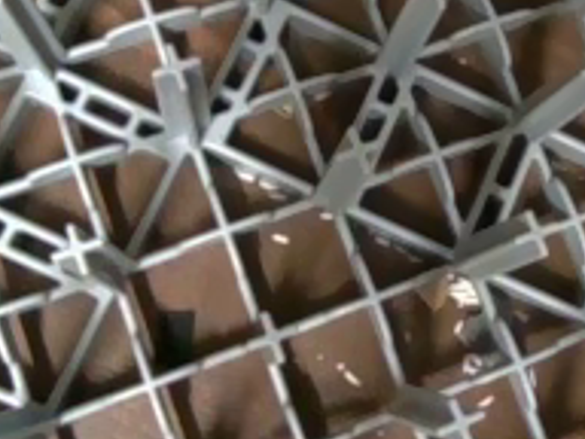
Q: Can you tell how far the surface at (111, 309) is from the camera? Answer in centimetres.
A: about 33.3cm
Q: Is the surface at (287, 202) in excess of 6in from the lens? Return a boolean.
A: true
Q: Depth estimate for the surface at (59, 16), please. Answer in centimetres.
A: about 34.0cm
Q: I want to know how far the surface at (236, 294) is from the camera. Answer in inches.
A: about 13.5in
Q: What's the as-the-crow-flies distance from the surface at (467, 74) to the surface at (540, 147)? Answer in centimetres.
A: about 3.7cm
